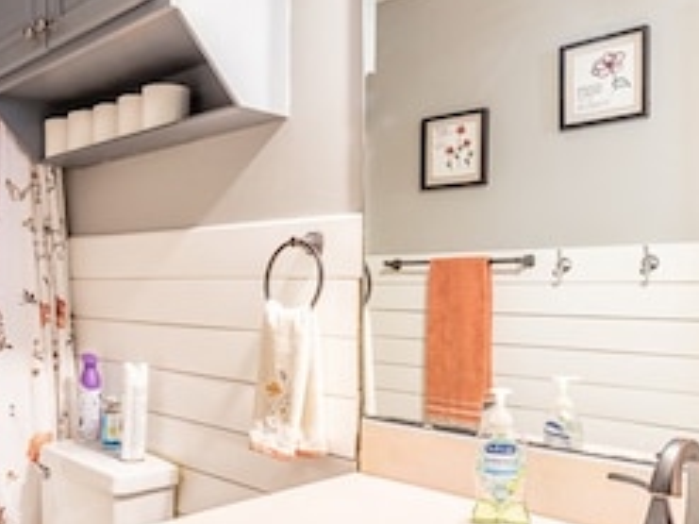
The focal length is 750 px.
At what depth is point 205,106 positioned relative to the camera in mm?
1744

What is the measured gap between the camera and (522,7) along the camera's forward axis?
134 cm

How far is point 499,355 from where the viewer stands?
1.32 m

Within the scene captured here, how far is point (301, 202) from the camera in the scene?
1.60 m

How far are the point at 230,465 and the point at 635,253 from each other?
98 cm

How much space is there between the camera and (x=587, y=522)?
116cm

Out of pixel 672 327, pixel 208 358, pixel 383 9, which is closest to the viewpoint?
pixel 672 327

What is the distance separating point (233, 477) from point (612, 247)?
37.8 inches

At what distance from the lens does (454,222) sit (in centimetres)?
140

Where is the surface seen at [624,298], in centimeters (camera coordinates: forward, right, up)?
(120, 41, -6)

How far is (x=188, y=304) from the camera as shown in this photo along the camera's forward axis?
1822 mm

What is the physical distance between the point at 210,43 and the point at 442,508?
0.95 meters

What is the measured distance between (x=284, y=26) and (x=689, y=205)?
2.88 feet

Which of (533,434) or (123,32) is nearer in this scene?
(533,434)

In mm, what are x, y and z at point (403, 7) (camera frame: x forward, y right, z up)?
(1455, 90, 475)

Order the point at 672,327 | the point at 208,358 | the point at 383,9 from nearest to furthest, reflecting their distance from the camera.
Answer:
the point at 672,327 → the point at 383,9 → the point at 208,358

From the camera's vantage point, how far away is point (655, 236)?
1.17 metres

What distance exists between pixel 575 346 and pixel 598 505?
0.24 metres

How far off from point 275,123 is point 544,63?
1.93ft

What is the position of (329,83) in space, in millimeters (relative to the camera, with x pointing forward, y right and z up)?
(1547, -51, 358)

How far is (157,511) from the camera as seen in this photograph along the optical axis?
1762 millimetres

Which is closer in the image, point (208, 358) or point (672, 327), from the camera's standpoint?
point (672, 327)

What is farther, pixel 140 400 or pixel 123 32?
pixel 140 400
